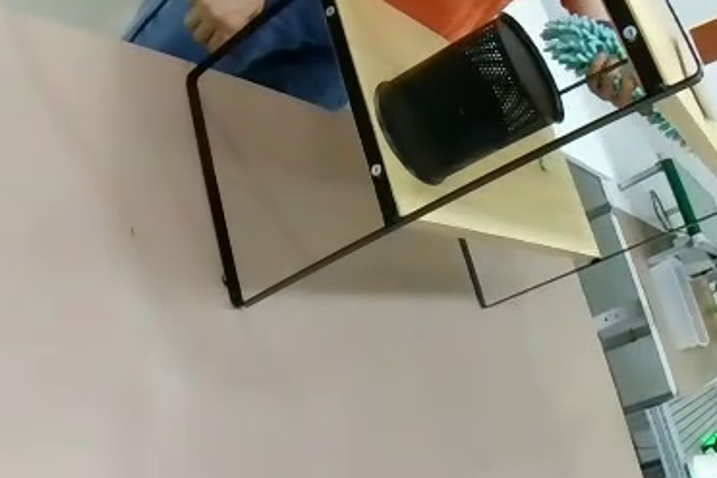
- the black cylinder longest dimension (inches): 4.3
